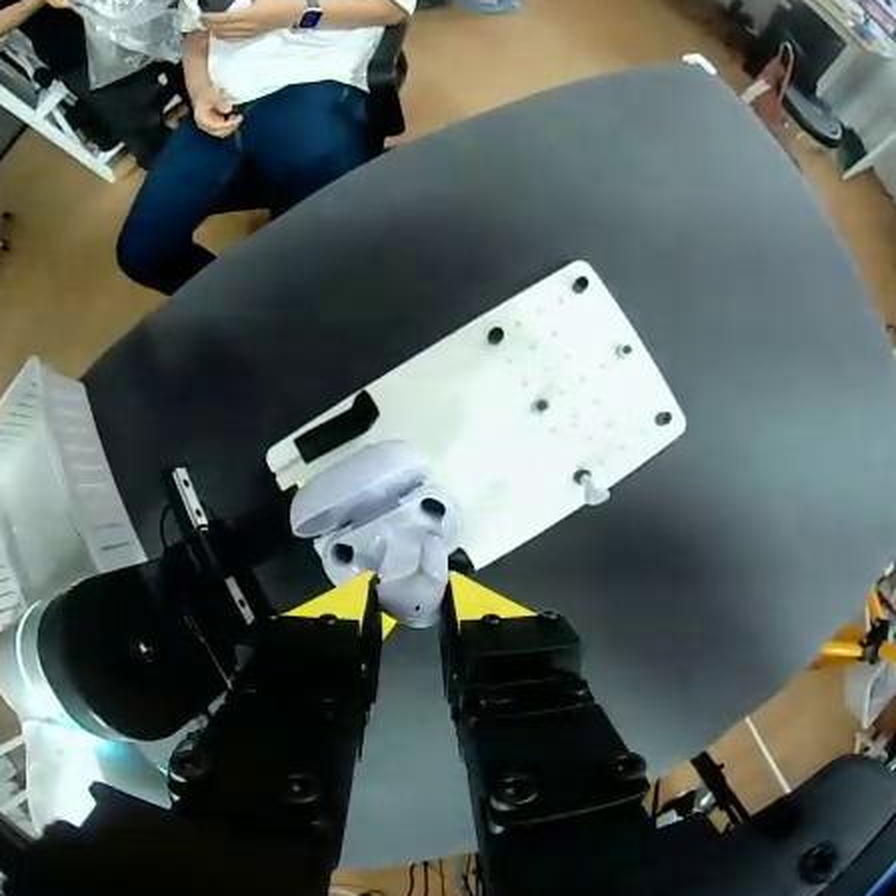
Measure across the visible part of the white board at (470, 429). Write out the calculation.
Physical size ≈ 15.9 cm
Edges: (424, 352), (535, 537)
Apparent size = √((535 - 424)² + (537 - 352)²) = 216 px
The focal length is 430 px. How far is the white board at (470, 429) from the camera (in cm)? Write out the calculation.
Distance = focal length · physical size / apparent size = 430 · 15.9 / 216 = 31.7 cm
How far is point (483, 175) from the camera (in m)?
0.320
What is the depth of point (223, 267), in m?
0.340
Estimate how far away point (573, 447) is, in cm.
29.6
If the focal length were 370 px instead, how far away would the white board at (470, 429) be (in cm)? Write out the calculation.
Distance = focal length · physical size / apparent size = 370 · 15.9 / 216 = 27.2 cm
